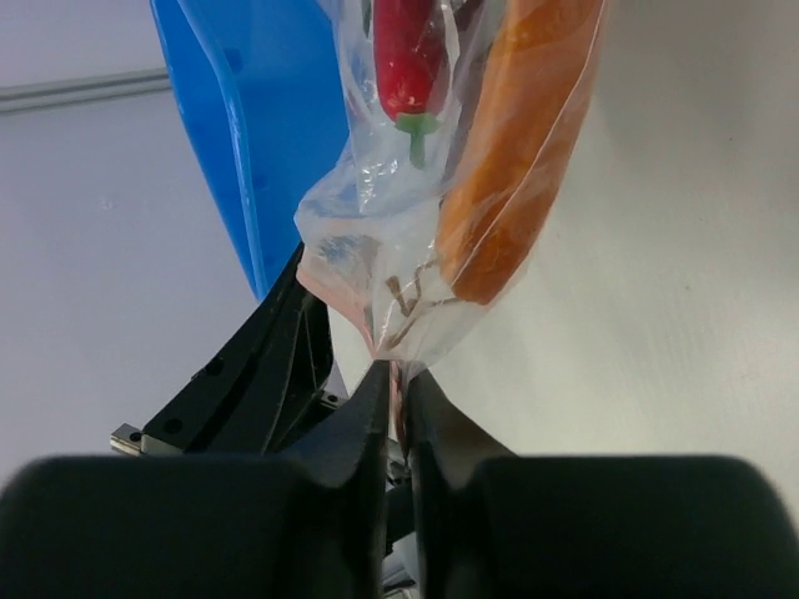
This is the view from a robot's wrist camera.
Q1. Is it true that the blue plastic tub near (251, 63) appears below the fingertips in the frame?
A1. no

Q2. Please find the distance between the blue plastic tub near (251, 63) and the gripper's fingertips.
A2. approx. 303 mm

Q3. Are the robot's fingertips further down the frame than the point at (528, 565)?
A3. no

